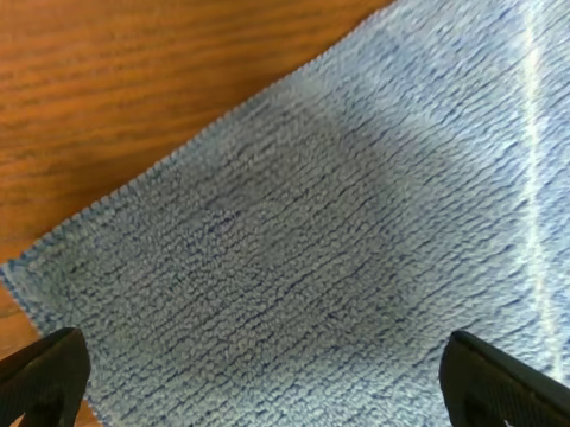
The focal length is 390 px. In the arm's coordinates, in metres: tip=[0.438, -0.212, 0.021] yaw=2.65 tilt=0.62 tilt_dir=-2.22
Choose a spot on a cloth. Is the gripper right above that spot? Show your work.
Cloth: pixel (330, 237)
Spot straight below the gripper: (248, 333)
Gap right in the image ≈ 0.027 m
Gap up in the image ≈ 0.032 m
Image right, in the arm's axes = (cos(yaw), sin(yaw)) = (cos(2.65), sin(2.65)) = (-0.882, 0.472)
Image up, in the arm's axes = (-sin(yaw), cos(yaw)) = (-0.472, -0.882)
Move = gap right × image right + gap up × image up = 0.027 × (-0.882, 0.472) + 0.032 × (-0.472, -0.882) = (-0.039, -0.015) m
Goal = tip + move = (0.438, -0.212) + (-0.039, -0.015) = (0.399, -0.227) m
Length of the move = √((-0.039)² + (-0.015)²) = 0.042 m
Lined up (within 0.02 m)? 0.042 ≥ 0.02, so no
